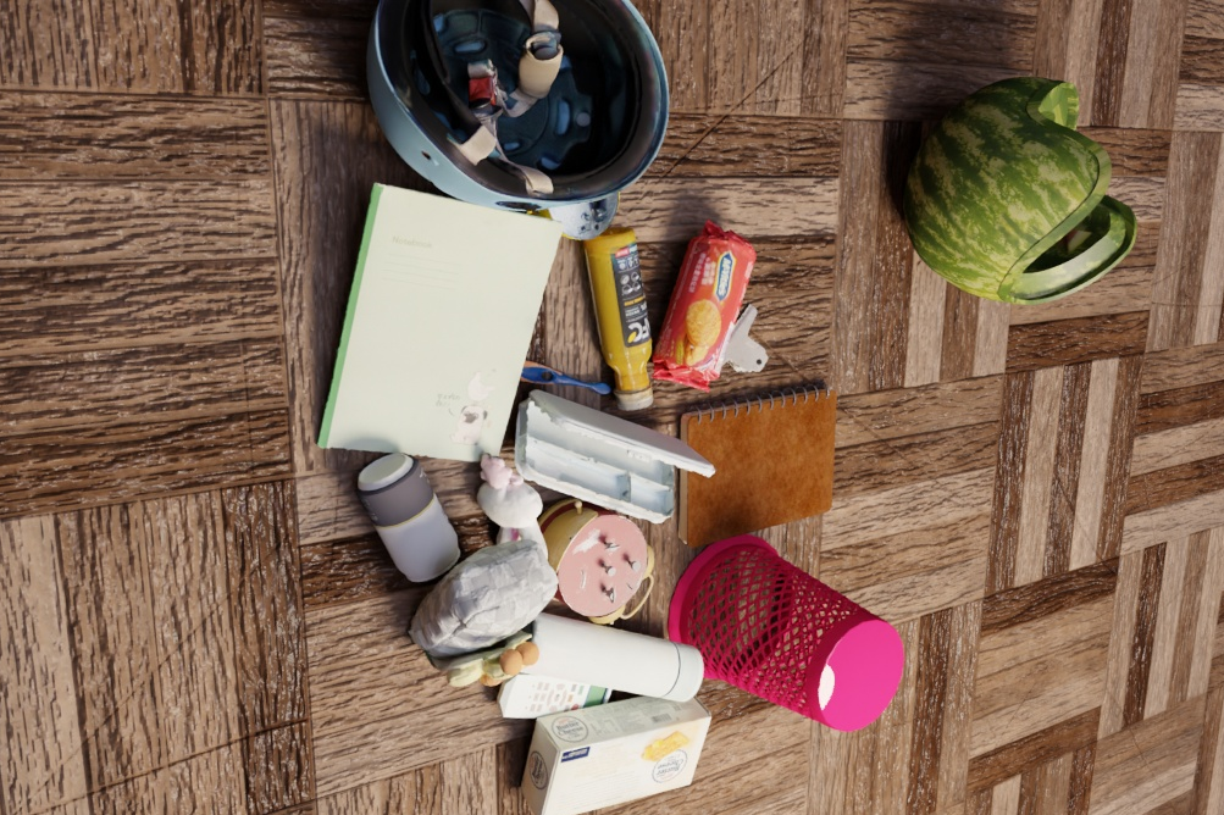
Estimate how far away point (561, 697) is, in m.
1.217
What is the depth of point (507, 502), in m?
1.105
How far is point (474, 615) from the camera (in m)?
1.022
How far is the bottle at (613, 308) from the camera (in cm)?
116.0
